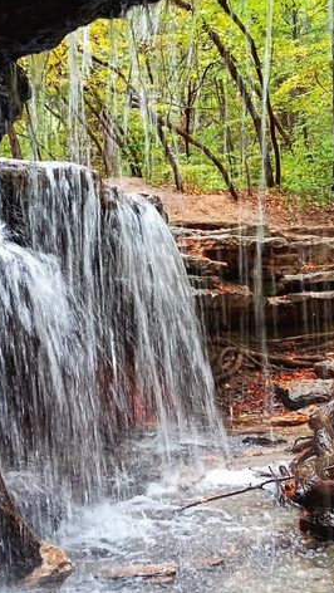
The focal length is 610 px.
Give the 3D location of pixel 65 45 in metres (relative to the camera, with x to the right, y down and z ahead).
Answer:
(-2.35, -5.84, 15.32)

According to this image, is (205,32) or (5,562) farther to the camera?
(205,32)

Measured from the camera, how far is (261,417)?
9793mm

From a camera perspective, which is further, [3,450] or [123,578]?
[3,450]

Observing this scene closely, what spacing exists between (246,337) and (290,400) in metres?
2.36

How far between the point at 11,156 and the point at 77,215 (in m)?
10.1

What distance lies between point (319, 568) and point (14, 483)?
138 inches

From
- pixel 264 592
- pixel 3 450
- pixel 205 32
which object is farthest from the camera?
pixel 205 32

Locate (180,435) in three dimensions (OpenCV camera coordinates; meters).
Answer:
(0.20, 2.09, 9.06)

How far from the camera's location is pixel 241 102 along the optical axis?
25.0 metres

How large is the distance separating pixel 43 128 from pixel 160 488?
12.8 metres

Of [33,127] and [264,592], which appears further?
[33,127]

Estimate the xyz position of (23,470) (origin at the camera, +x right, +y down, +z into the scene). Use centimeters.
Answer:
(-167, 203, 705)

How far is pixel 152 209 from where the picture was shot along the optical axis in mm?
10842

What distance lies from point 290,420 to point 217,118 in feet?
66.0

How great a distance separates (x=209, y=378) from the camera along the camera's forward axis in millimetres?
10624

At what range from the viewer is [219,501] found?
20.6 ft

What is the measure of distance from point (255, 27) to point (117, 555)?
722 inches

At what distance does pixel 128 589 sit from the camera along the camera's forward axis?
4479 millimetres

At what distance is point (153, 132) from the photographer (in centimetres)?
2297

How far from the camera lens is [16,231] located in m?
8.99

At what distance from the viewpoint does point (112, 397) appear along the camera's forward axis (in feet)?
29.8

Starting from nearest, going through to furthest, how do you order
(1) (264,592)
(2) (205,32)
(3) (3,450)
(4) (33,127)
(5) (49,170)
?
(1) (264,592) < (4) (33,127) < (3) (3,450) < (5) (49,170) < (2) (205,32)
